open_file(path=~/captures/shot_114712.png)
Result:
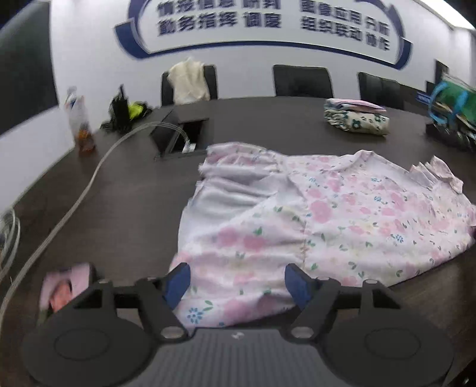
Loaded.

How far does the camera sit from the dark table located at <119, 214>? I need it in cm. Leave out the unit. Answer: 26.7
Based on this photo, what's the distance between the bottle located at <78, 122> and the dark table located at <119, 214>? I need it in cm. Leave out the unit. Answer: 43.0
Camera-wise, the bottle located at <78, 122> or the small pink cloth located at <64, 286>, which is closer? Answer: small pink cloth
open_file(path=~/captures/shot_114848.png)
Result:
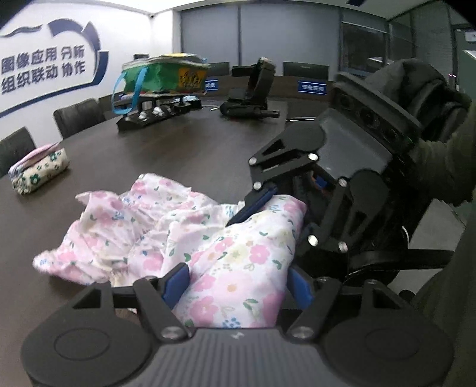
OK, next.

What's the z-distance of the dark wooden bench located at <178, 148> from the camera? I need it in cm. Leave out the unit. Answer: 46.7
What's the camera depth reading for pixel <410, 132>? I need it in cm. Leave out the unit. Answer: 12.2
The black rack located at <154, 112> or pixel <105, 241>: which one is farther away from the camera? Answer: black rack located at <154, 112>
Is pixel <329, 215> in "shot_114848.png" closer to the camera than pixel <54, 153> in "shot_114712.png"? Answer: Yes.
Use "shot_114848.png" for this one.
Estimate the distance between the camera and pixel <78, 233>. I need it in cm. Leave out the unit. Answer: 17.0
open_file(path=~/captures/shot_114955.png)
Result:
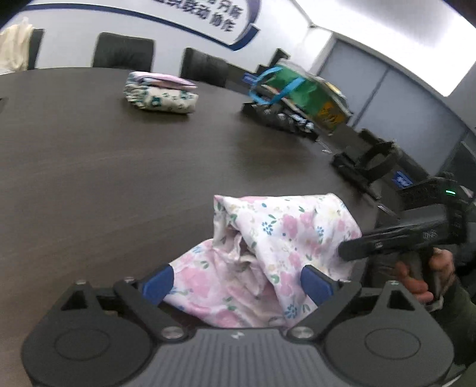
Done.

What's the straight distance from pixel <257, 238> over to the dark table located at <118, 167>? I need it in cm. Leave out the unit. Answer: 20.5
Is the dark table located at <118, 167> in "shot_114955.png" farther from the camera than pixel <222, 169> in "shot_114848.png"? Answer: No.
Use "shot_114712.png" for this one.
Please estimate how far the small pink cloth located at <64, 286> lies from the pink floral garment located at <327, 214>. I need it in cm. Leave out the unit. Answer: 28.0
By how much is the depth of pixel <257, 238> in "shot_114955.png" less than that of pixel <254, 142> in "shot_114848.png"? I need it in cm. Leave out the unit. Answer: 33.6
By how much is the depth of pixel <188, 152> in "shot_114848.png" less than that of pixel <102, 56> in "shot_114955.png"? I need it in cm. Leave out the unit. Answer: 50.8
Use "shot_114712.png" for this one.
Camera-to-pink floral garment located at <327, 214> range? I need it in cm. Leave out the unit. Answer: 21.9
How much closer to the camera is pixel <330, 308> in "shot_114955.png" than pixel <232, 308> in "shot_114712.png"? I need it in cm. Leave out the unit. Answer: 6.6
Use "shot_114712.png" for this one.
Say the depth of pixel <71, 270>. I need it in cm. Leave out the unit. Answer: 17.5
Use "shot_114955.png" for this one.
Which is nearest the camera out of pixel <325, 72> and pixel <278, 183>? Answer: pixel <278, 183>
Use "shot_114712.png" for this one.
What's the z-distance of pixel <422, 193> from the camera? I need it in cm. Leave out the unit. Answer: 26.1
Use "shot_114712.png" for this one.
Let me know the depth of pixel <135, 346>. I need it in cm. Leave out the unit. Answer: 5.1
